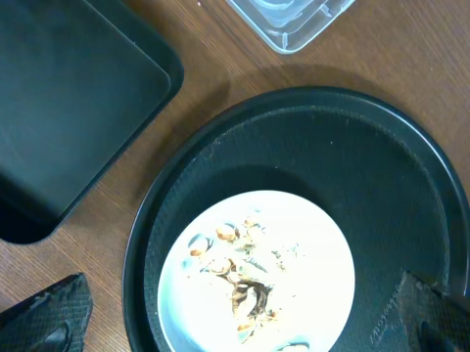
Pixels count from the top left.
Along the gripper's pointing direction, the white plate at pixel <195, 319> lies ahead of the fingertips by 13.6 centimeters.
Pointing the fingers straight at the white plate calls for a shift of 4.8 centimeters left and 17.8 centimeters down.
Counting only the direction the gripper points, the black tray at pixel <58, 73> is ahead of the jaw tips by 20.0 centimeters.
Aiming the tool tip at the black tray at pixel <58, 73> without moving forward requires 15.6 centimeters left and 3.4 centimeters up.
